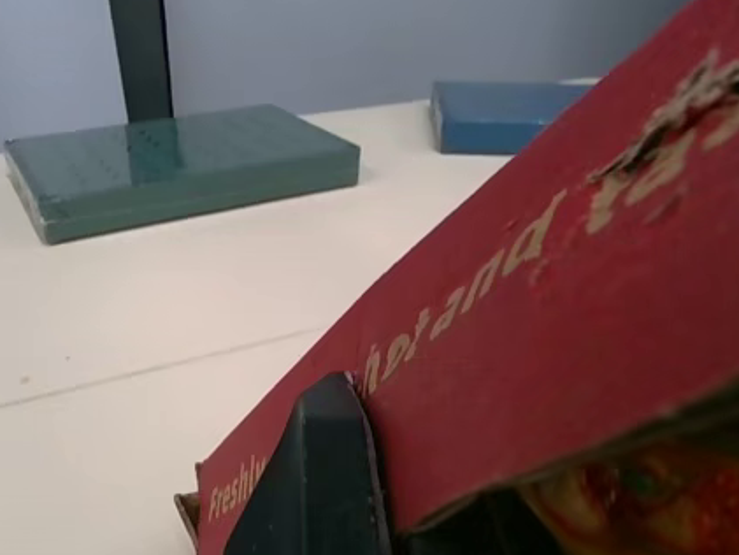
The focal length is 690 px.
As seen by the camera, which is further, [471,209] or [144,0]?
[144,0]

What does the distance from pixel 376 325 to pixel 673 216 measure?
50 mm

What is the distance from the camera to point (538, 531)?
68 mm

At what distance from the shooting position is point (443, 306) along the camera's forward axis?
8.6 cm

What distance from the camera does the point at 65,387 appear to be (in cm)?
29.1

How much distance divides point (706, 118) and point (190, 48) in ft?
2.849

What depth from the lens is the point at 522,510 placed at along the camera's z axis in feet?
0.228

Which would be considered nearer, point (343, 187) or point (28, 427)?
point (28, 427)

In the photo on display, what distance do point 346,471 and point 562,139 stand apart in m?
0.045

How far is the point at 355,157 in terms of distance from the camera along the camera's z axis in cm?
52.5

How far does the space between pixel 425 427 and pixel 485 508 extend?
0.010 meters

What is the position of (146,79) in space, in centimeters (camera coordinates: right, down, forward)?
(-25.9, -22.9, 79.9)

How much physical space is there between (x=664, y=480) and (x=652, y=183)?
5.79 inches

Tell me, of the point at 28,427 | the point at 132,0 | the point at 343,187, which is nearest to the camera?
the point at 28,427

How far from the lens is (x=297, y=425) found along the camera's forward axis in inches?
2.86

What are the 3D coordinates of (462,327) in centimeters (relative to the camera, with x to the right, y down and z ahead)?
(1.0, 0.6, 7.8)

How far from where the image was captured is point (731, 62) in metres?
0.066

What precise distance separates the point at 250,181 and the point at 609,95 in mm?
431

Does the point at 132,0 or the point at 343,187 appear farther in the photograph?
the point at 132,0

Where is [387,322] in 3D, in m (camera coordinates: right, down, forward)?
(0.002, 0.006, 0.100)

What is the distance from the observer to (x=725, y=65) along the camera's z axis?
0.066 metres

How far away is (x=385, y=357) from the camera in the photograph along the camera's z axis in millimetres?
94

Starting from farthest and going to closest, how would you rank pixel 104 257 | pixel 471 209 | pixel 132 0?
pixel 132 0 → pixel 104 257 → pixel 471 209
